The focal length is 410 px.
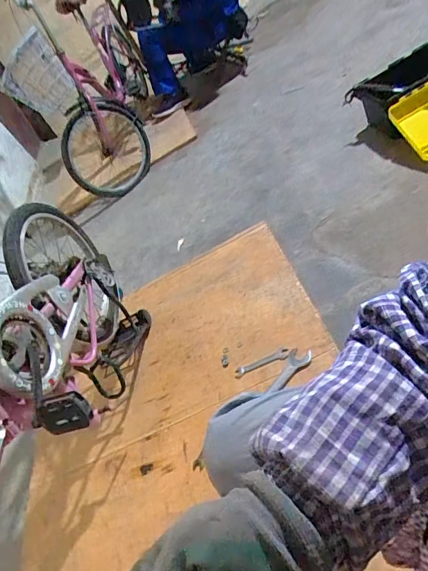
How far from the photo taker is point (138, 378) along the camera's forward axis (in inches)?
49.74

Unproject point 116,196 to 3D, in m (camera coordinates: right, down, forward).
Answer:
(-0.518, -0.473, 2.174)

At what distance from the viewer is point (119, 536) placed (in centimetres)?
96.9

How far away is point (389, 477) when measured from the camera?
0.270 meters

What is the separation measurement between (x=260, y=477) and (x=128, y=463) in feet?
2.991

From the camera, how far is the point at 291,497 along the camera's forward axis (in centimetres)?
26.9

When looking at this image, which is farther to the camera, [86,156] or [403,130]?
[86,156]

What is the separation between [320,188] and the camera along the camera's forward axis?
151.6cm

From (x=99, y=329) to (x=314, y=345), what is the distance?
0.606 metres

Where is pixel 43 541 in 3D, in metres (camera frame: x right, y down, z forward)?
(-0.442, 0.664, 1.064)

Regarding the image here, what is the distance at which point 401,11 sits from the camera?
2.202 meters

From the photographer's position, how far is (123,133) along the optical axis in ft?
8.354

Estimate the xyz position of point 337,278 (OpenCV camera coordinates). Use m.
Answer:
(0.358, -0.019, 1.186)

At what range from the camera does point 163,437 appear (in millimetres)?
1092

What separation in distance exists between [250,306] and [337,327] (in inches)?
11.10

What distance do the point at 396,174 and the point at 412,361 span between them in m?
1.239

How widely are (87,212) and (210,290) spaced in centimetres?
115.9

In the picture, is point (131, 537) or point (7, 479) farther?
point (7, 479)

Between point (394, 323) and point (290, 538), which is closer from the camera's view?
point (290, 538)

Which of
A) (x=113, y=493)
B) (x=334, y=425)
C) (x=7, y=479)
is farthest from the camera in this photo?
(x=7, y=479)

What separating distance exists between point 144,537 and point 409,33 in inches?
96.50

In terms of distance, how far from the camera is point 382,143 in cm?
151.1

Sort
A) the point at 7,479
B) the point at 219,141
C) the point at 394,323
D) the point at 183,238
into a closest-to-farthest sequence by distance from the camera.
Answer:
the point at 394,323
the point at 7,479
the point at 183,238
the point at 219,141
